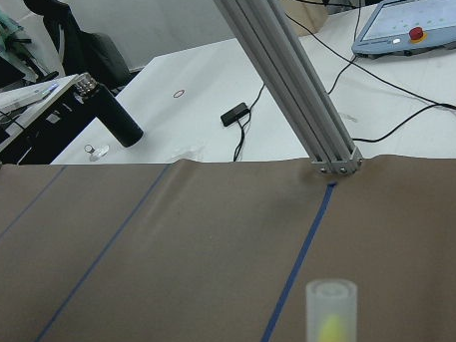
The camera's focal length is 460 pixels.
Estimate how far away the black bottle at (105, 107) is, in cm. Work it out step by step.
Physical size ≈ 23.2 cm
Edges: (79, 76), (135, 142)
Size in pixels = √((135 - 79)² + (142 - 76)²) = 87 px
Distance = focal length · physical size / size in pixels = 460 · 23.2 / 87 = 122.7 cm
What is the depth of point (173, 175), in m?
0.869
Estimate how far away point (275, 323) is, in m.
0.522
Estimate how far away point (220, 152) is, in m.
1.070
